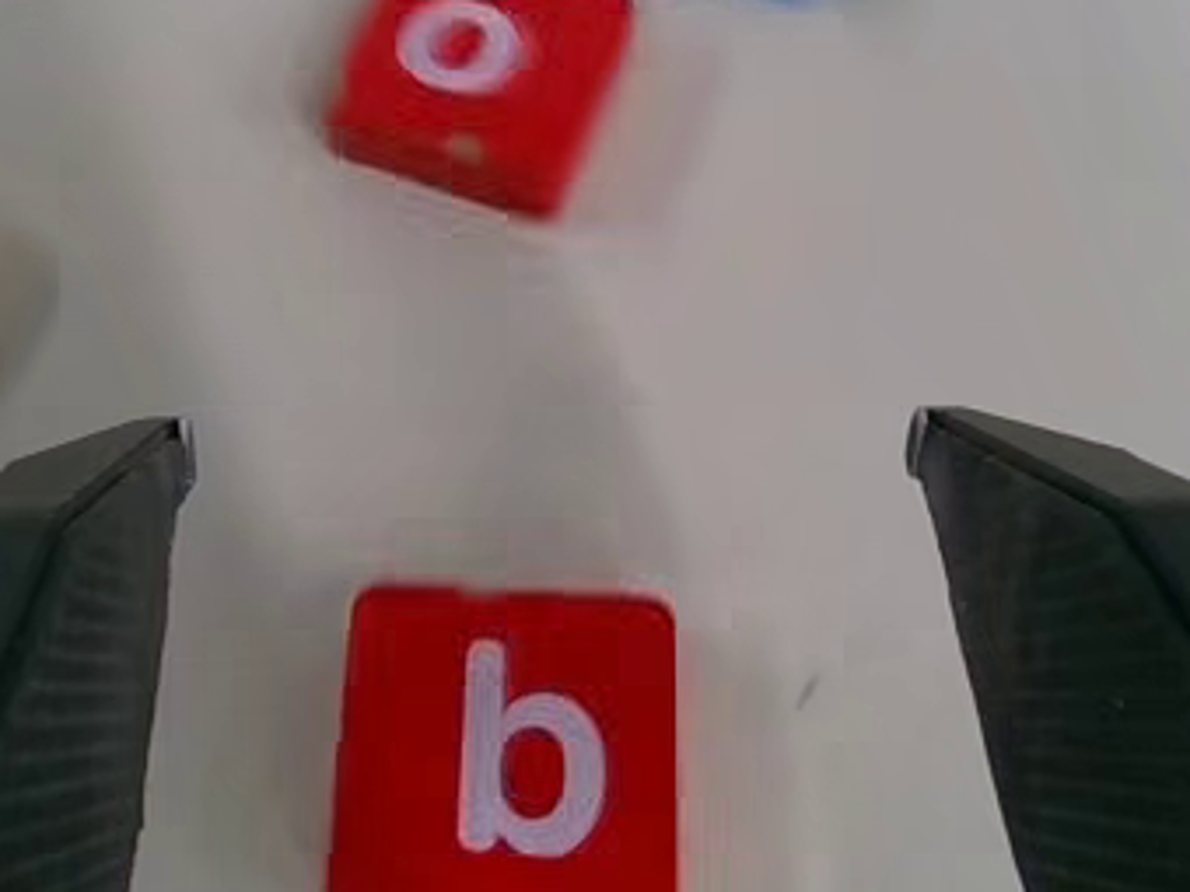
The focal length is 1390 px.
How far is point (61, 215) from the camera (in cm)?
16.7
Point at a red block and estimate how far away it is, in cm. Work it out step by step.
Position in the image: (512, 718)
Opposite edges: (338, 754), (674, 770)
Size in the image = sqrt((674 - 338)^2 + (770 - 754)^2) = 336 px
Physical size ≈ 3.2 cm
Depth = focal length * physical size / size in the image = 1390 * 3.2 / 336 = 13.2 cm
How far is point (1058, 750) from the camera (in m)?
0.082
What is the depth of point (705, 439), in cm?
15.5
